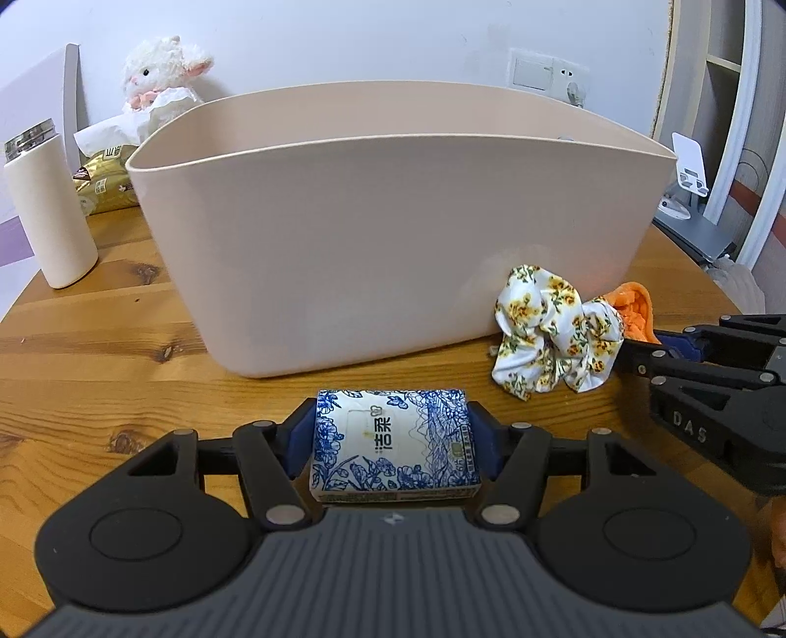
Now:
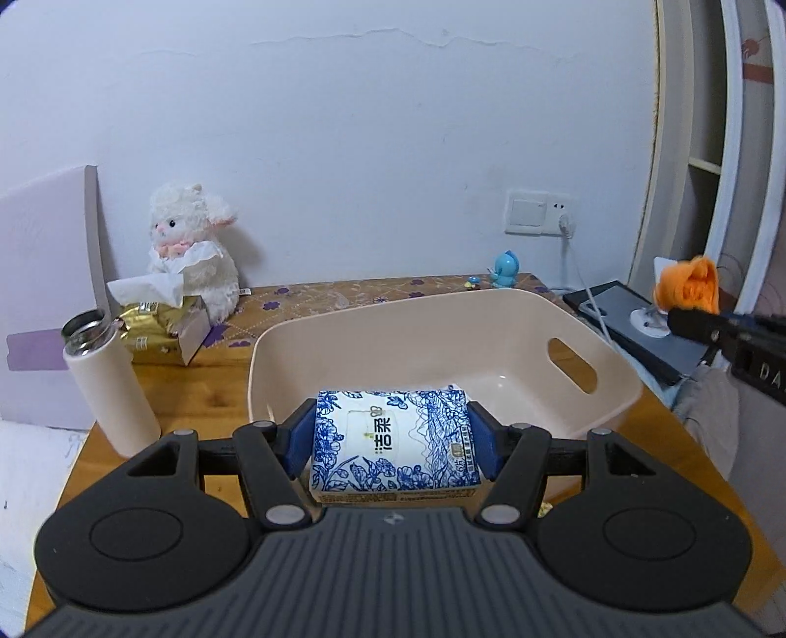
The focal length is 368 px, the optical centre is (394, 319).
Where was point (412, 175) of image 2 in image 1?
[405, 25]
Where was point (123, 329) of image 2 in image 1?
[86, 178]
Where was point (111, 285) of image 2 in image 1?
[77, 136]
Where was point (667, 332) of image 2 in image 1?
[688, 216]
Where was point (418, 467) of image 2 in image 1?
moved
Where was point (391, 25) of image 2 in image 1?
out of view
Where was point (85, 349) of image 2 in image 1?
[21, 149]
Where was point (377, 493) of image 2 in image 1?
moved
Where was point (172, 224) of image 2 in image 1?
[146, 72]
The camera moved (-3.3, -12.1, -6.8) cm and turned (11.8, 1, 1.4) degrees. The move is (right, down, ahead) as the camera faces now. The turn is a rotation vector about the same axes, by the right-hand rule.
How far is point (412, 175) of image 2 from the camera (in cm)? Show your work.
Same point in image 1: (405, 25)
Lens distortion: too large to triangulate
Depth ≈ 60.2 cm
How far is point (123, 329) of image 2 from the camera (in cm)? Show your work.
Same point in image 1: (86, 178)
Lens distortion: too large to triangulate
Depth ≈ 42.0 cm
